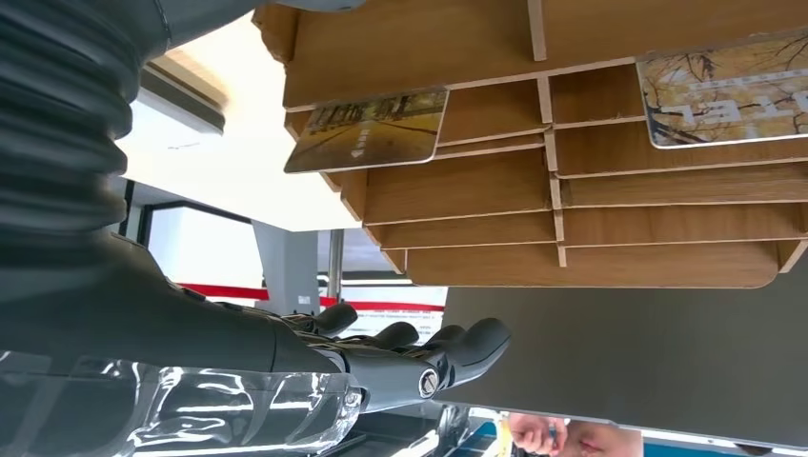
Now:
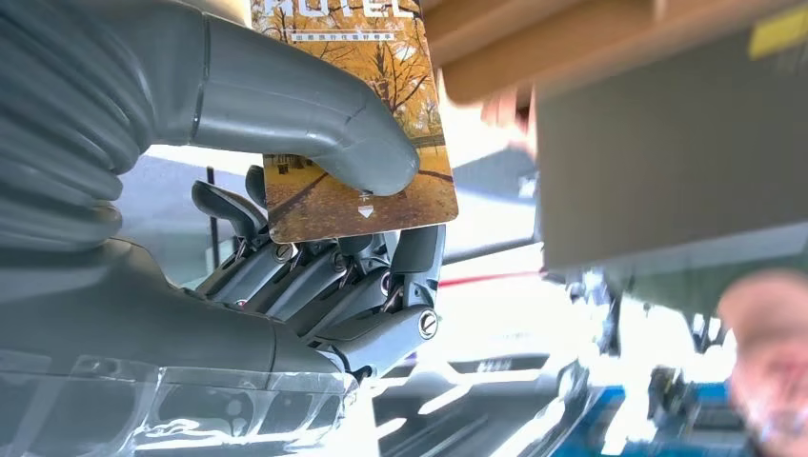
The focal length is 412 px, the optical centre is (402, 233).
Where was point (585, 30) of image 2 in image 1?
[484, 252]
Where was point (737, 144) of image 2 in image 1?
[574, 343]
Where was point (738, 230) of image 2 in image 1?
[559, 410]
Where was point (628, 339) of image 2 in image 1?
hidden
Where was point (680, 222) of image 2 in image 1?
[525, 390]
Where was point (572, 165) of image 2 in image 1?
[463, 314]
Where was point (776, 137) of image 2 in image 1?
[597, 347]
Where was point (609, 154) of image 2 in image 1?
[491, 316]
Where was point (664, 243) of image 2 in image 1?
[511, 402]
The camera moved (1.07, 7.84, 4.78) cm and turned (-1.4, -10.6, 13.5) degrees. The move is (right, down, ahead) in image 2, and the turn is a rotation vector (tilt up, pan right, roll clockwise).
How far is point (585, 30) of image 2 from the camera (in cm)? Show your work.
Same point in image 1: (484, 252)
Lens distortion: small
Corrected for the turn = (484, 252) rotated by (1.4, 10.6, -13.5) degrees = (568, 213)
Disparity in y = 213 - 30 = 183 px
Pixels from centre = 213 - 233 = -20 px
Depth = (focal length * move down - pixels from centre * move ahead) / disparity = (412 * 7.84 - (-20) * 4.78) / 183 = (3230.08 - (-95.6)) / 183 = 3325.68 / 183 = 18.2 cm
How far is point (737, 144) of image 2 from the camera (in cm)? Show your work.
Same point in image 1: (574, 343)
Lens distortion: small
Corrected for the turn = (574, 343) rotated by (1.4, 10.6, -13.5) degrees = (693, 287)
Disparity in y = 287 - 144 = 143 px
Pixels from centre = 287 - 233 = 54 px
Depth = (focal length * move down - pixels from centre * move ahead) / disparity = (412 * 7.84 - 54 * 4.78) / 143 = (3230.08 - 258.12) / 143 = 2971.96 / 143 = 20.8 cm
